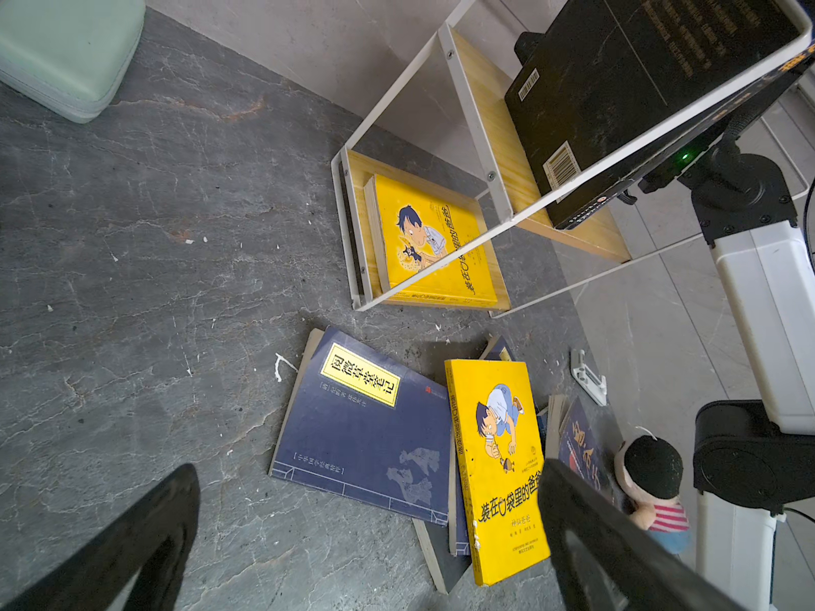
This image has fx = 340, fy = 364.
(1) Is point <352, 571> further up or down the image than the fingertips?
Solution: down
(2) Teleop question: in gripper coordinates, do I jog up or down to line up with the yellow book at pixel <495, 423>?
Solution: down
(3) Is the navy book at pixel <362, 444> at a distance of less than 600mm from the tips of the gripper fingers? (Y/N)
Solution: Y
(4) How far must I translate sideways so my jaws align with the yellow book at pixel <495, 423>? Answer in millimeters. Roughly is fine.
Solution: right 157mm
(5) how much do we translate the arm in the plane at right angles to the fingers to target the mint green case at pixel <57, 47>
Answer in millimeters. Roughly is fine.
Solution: left 237mm; up 126mm
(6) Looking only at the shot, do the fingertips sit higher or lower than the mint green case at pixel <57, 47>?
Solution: lower
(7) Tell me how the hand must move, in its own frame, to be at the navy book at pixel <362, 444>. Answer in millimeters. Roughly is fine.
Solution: left 5mm; down 183mm; forward 171mm
